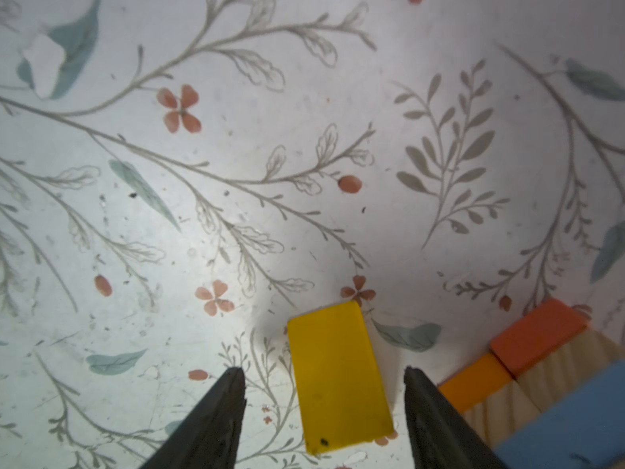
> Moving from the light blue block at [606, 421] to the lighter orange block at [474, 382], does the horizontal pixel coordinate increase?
no
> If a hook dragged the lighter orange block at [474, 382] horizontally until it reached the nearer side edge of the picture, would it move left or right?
right
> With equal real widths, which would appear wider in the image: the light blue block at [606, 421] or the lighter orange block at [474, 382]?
the light blue block
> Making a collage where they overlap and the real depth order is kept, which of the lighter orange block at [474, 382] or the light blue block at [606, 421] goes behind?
the lighter orange block
